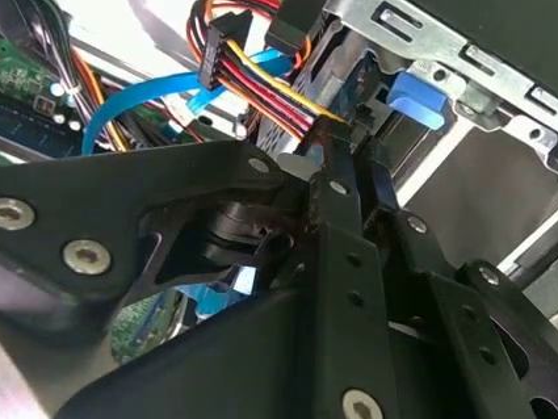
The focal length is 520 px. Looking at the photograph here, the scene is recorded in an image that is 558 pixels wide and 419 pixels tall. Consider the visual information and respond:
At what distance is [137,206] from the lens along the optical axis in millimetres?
85

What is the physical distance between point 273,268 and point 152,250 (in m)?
0.028

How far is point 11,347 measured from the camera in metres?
0.067

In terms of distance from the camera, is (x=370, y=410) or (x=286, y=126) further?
(x=286, y=126)

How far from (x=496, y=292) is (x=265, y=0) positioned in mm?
119

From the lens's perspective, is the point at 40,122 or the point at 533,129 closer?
the point at 533,129

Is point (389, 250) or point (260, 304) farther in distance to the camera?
point (389, 250)

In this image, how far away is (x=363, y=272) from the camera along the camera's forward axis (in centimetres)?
8.8

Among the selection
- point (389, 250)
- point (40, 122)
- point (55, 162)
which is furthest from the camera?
point (40, 122)

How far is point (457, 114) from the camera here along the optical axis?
149mm

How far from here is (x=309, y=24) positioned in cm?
12.1

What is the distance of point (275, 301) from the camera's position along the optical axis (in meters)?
0.084

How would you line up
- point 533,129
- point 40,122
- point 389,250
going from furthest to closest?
point 40,122 → point 533,129 → point 389,250

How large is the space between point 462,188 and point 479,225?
0.131 feet

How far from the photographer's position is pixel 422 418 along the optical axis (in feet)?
0.247

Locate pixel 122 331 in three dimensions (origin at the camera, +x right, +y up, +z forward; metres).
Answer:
(-0.124, -0.097, 0.428)

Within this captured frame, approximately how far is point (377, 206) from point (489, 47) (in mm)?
46

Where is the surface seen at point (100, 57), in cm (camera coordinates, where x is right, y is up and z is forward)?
(-10.5, 9.0, 30.7)

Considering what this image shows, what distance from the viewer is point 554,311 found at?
17.1 centimetres

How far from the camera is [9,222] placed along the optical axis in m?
0.072

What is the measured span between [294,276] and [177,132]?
19.0 cm

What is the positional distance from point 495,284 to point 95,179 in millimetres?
85

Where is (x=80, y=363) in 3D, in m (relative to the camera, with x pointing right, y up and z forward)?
(-0.026, -0.020, 0.070)
